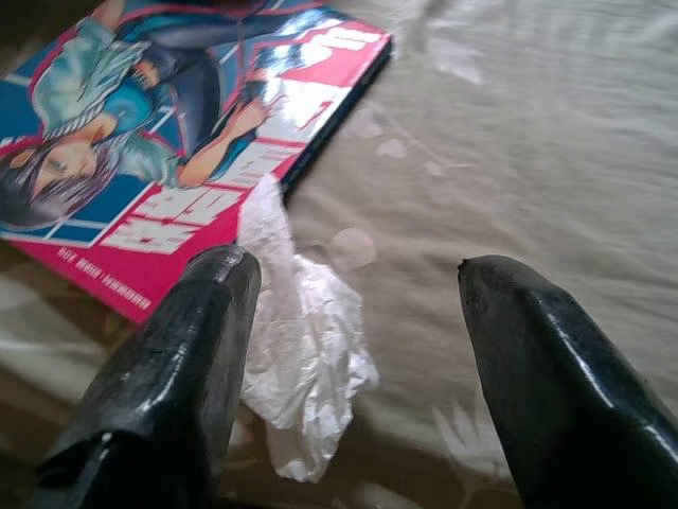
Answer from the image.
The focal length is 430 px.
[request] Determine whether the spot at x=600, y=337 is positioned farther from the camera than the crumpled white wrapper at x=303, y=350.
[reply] no
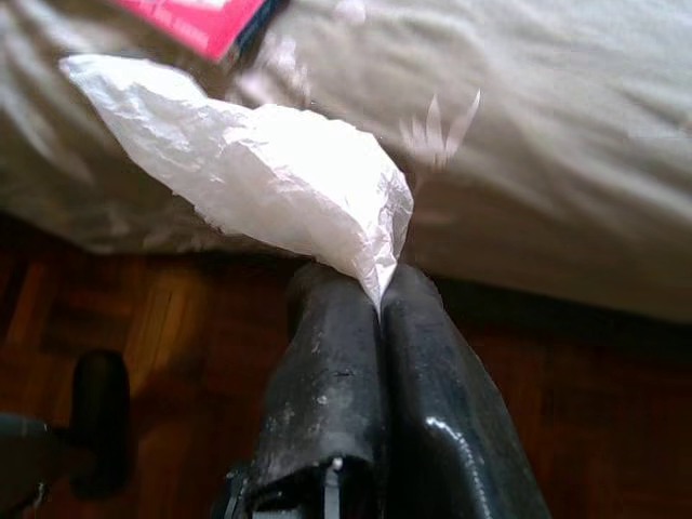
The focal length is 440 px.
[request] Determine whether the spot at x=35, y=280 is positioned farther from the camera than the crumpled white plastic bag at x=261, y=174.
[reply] yes
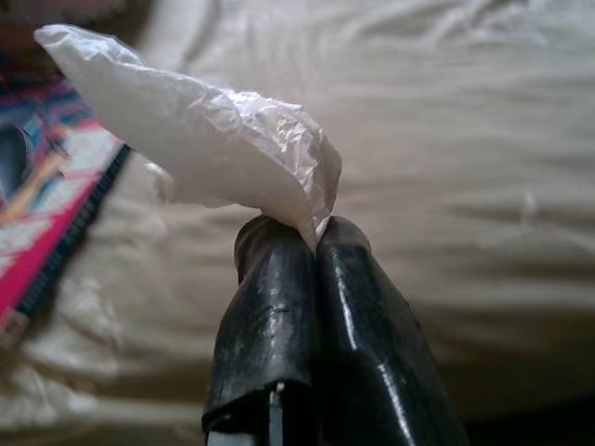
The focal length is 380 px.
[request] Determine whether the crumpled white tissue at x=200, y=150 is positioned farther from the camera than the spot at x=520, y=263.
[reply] no
